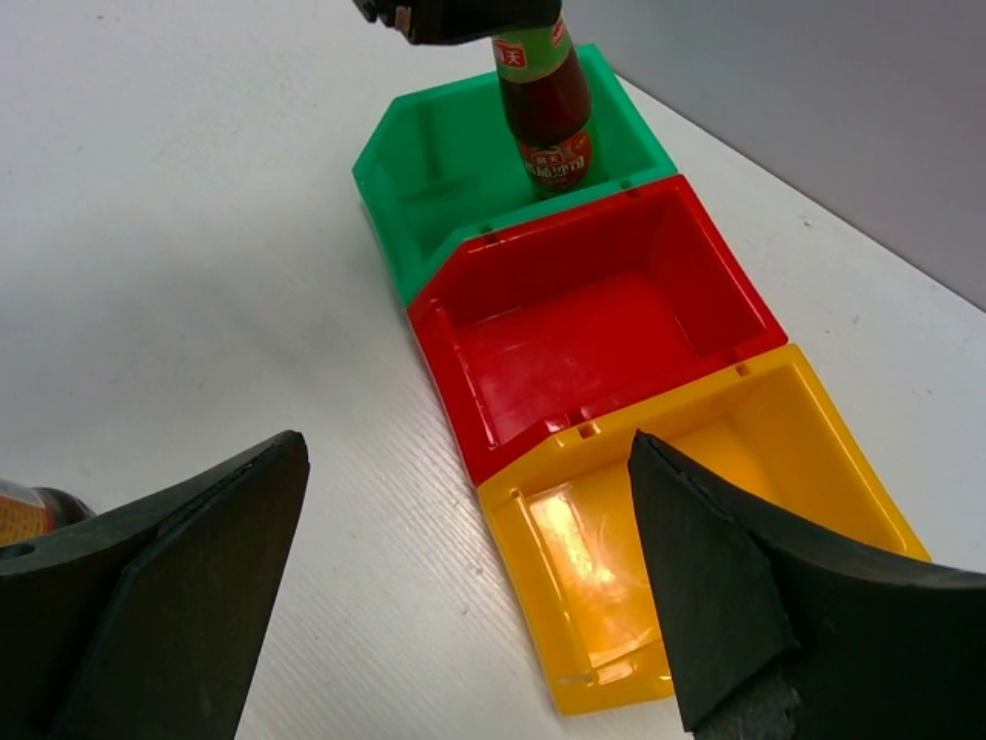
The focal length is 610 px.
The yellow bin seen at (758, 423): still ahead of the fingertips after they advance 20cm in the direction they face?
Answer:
no
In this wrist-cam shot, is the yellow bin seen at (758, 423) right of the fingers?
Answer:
yes
